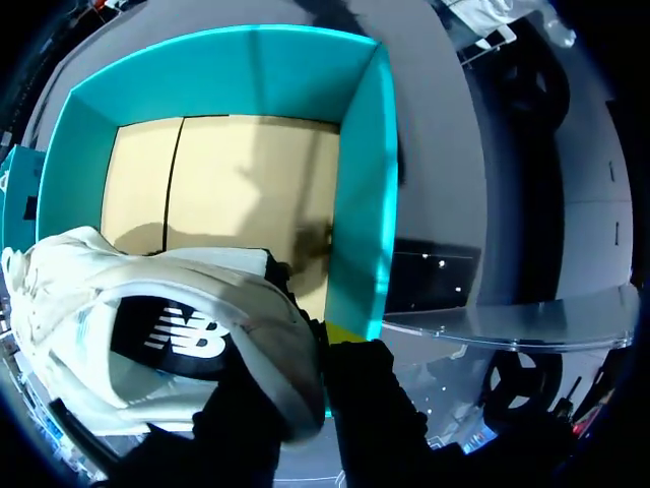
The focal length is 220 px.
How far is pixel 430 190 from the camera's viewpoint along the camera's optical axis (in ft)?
0.909

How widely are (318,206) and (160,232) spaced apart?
0.207m

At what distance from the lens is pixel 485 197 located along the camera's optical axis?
0.296m

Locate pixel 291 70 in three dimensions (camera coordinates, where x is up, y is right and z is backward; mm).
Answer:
(162, -25, -153)

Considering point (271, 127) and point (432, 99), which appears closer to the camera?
point (271, 127)

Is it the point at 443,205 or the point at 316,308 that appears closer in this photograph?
the point at 316,308

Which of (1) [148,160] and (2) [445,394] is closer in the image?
(1) [148,160]

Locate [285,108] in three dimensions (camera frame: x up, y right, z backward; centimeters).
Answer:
(16.1, -3.9, -21.8)

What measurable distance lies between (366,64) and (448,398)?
0.598 meters

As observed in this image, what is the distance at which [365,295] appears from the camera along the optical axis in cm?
14.2

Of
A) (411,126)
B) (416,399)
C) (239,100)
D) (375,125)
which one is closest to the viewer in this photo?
(375,125)

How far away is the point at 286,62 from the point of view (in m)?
0.142

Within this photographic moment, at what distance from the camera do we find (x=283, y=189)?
9.63 inches

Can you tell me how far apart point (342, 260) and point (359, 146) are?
0.349ft

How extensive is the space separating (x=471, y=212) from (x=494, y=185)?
0.332 ft

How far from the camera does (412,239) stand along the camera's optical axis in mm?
277

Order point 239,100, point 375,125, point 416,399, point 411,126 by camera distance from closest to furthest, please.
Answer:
point 375,125 < point 239,100 < point 411,126 < point 416,399

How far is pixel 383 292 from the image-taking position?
12.5 cm

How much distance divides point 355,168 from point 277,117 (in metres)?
0.139

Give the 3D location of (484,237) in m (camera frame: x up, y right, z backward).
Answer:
(0.011, 0.297, -0.299)

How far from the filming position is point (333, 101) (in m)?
0.200

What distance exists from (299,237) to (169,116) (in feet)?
0.839

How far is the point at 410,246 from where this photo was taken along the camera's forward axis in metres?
0.277
